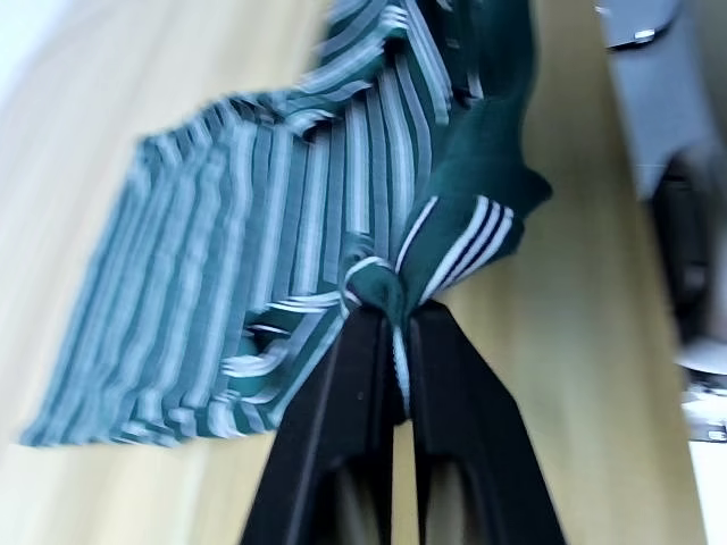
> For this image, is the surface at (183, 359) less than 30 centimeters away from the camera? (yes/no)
yes
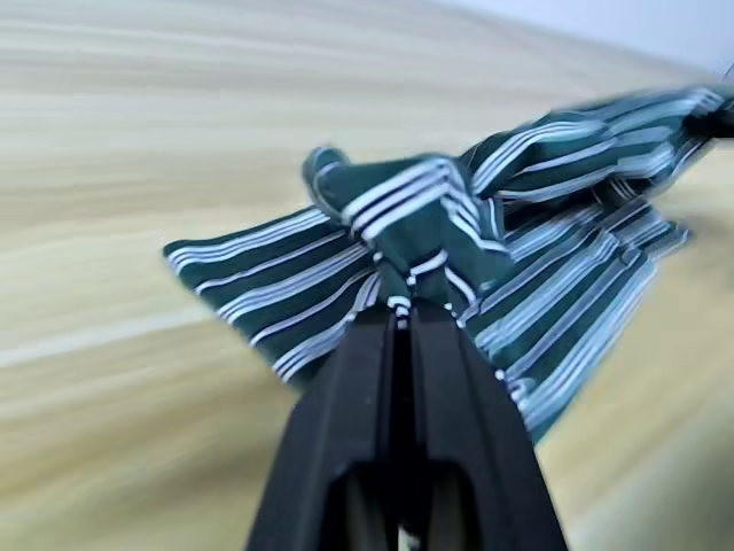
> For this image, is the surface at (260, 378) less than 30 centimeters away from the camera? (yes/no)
yes
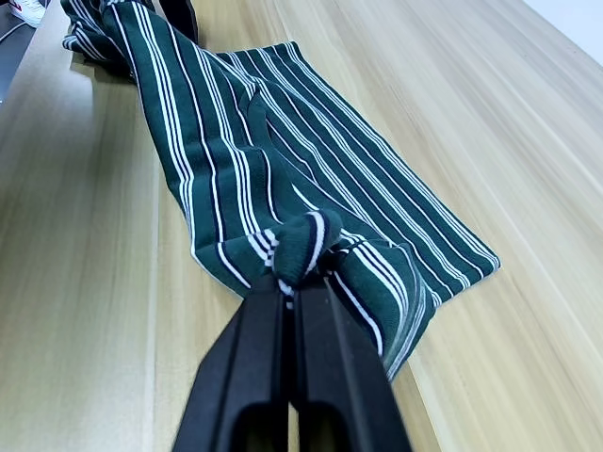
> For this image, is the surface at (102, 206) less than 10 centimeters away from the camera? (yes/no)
no
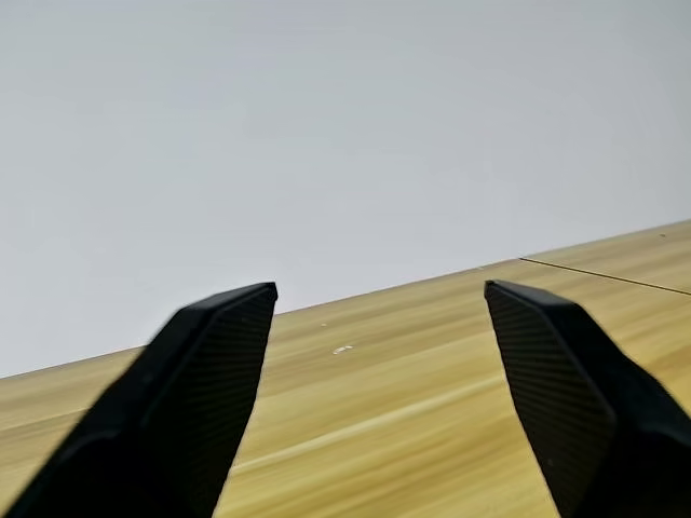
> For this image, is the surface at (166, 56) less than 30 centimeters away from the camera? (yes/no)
no
